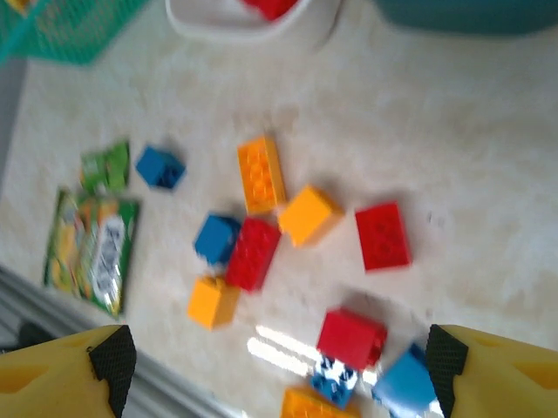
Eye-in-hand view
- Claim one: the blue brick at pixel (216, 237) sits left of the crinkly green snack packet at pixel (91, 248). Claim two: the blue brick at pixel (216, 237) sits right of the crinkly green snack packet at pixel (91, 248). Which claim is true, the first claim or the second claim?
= the second claim
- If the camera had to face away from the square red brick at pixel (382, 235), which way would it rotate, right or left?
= left
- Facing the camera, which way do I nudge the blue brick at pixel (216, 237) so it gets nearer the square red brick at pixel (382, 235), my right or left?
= left
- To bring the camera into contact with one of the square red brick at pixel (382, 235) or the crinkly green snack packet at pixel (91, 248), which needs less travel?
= the square red brick
